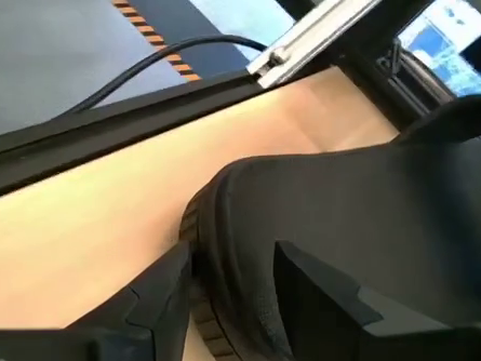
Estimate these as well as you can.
Does the black metal frame rail near (47, 146) lie left or right of the jaws?
left
Tell me whether the hand should shift up or down, as the wrist camera sees it, to point at the black metal frame rail near (47, 146).
up
how much further does the gripper need to advance to be level with the black metal frame rail near (47, 146)
Measure in m. No need to be exact. Digits only.
0.04
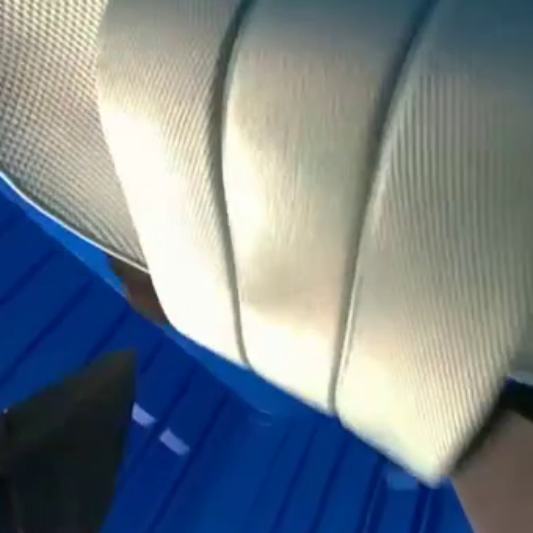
Tell me whether the hand should shift up or down, as the wrist camera sees it, to point at the green slide near (334, 206).
up
